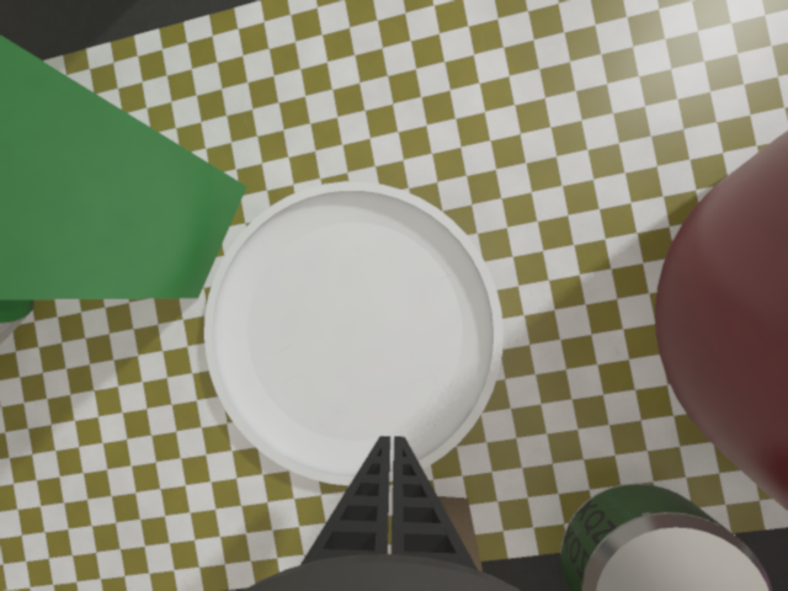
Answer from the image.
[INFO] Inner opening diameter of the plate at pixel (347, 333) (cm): 16.2 centimetres
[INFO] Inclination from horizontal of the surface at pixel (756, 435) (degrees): 82 degrees
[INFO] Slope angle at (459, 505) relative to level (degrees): 90 degrees
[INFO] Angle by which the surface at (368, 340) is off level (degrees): 0 degrees
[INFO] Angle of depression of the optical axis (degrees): 85 degrees
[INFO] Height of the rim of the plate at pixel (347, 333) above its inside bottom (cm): 1.1 centimetres
